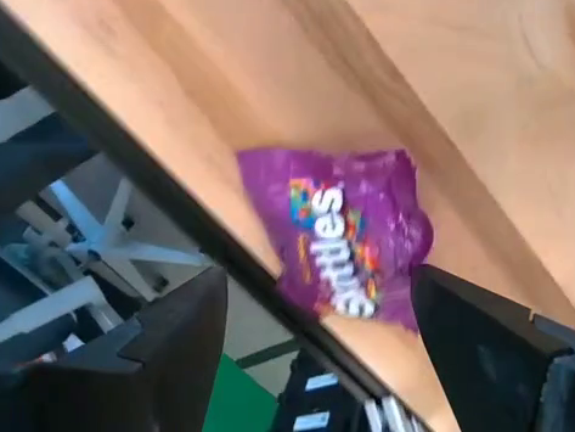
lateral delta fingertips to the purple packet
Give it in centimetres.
right by 1.0 centimeters

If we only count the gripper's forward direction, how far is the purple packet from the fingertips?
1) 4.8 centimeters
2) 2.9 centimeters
2

